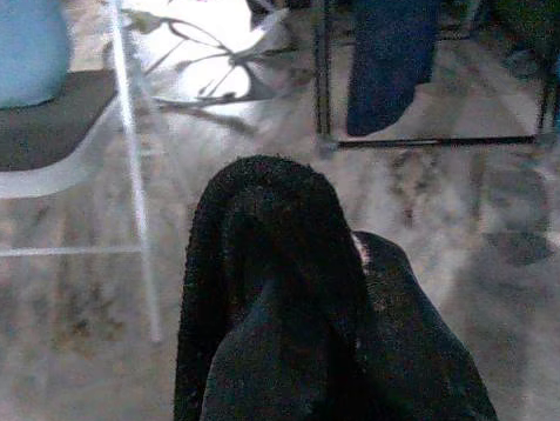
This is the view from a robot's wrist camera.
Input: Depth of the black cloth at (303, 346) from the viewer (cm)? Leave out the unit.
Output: 6.2
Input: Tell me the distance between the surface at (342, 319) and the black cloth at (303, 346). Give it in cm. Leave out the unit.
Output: 0.7
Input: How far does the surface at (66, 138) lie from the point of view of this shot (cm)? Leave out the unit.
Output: 71.1
